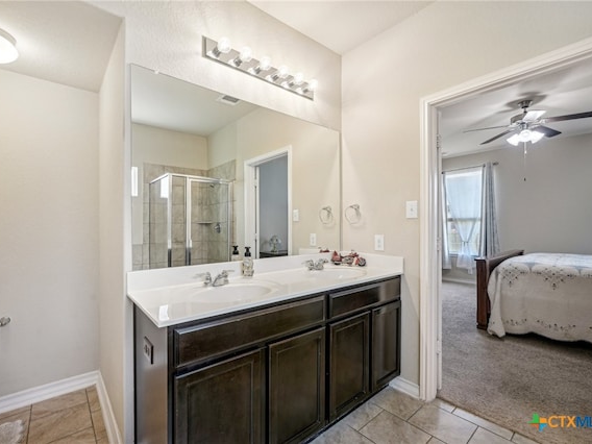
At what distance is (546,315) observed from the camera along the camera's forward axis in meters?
2.98

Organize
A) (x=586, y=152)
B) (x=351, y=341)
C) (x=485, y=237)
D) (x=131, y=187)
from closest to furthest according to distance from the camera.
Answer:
(x=131, y=187) → (x=351, y=341) → (x=586, y=152) → (x=485, y=237)

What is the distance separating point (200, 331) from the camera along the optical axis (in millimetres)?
1130

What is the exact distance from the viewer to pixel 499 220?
5.37 meters

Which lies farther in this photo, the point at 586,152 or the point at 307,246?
the point at 586,152

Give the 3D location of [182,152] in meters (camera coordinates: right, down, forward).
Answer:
(-0.71, -0.43, 1.80)

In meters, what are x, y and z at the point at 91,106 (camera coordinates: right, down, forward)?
(-1.57, -0.88, 2.19)

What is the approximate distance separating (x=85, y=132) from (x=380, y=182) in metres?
2.27

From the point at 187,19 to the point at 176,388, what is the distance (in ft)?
6.08

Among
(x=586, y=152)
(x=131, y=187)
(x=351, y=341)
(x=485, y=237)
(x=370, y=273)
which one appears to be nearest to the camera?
(x=131, y=187)

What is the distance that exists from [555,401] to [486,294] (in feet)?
4.66

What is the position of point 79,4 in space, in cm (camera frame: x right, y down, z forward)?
(-102, -102, 134)

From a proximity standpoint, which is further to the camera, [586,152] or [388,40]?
[586,152]

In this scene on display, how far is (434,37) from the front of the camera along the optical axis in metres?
1.99

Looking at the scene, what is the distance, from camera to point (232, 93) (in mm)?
1847

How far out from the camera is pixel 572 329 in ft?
9.40

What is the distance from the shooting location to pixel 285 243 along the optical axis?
227 centimetres

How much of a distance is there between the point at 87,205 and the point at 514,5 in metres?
3.02

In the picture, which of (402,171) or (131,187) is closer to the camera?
(131,187)

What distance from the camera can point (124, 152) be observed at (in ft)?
4.82

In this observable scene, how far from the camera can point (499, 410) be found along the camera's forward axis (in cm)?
190

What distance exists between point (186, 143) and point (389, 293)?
1.67 metres

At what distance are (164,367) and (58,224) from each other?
5.43 ft
